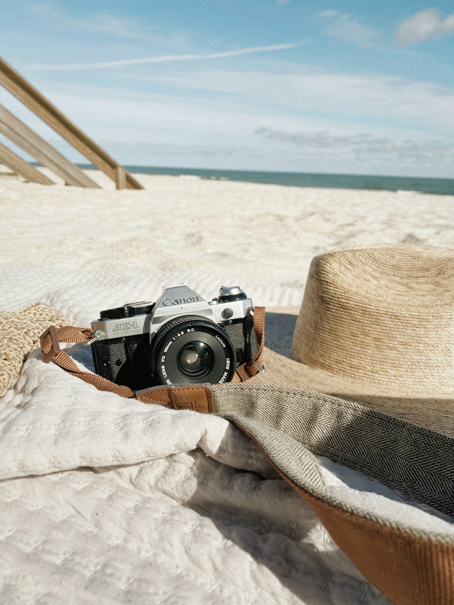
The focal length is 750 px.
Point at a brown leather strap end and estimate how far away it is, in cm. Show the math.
Pixel: (180, 398)
Edge pixels: (135, 394), (212, 400)
Span in the image = √((212 − 135)² + (400 − 394)²) = 77 px
Real span ≈ 5.8 cm
Depth = focal length × real span ÷ span in the image = 750 × 5.8 ÷ 77 = 56.5 cm
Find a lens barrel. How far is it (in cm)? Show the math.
Pixel: (192, 352)
Edge pixels: (150, 350), (234, 355)
Span in the image = √((234 − 150)² + (355 − 350)²) = 84 px
Real span ≈ 6.9 cm
Depth = focal length × real span ÷ span in the image = 750 × 6.9 ÷ 84 = 61.6 cm
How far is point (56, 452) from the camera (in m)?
0.479
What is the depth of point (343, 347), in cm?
67.1
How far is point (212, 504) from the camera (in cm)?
48.4
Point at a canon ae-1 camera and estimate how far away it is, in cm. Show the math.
Pixel: (176, 339)
Edge pixels: (92, 351), (252, 327)
Span in the image = √((252 − 92)² + (351 − 327)²) = 162 px
Real span ≈ 13.5 cm
Depth = focal length × real span ÷ span in the image = 750 × 13.5 ÷ 162 = 62.5 cm
